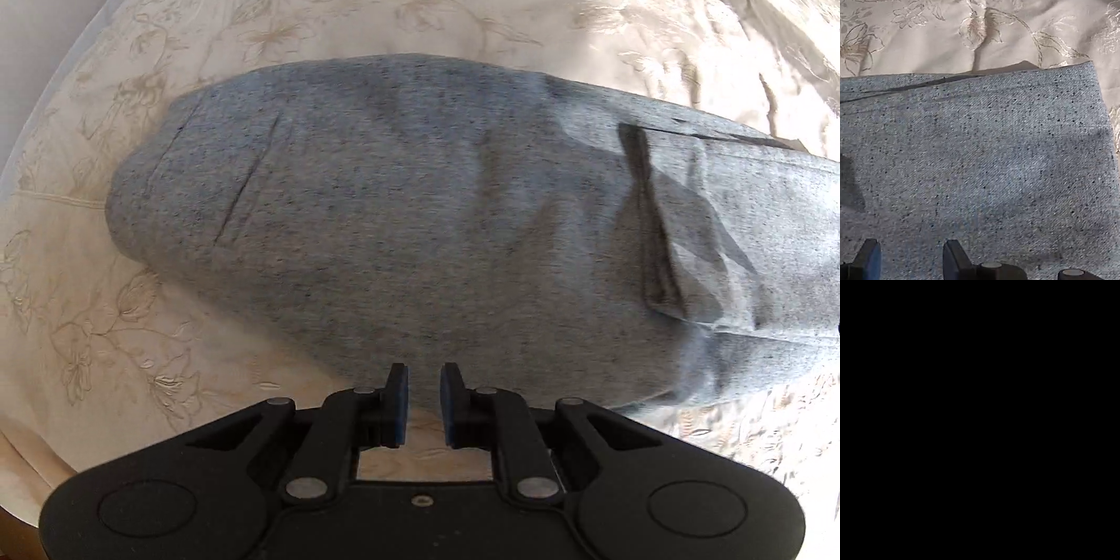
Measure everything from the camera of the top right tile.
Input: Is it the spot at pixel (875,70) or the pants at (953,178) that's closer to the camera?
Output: pants at (953,178)
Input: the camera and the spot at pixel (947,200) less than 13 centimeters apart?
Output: No
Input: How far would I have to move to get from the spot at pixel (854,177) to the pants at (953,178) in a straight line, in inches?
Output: 2.9
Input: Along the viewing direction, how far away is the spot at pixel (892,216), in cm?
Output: 24.8
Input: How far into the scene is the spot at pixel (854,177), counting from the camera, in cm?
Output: 26.3
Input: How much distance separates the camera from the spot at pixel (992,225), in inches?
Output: 9.5
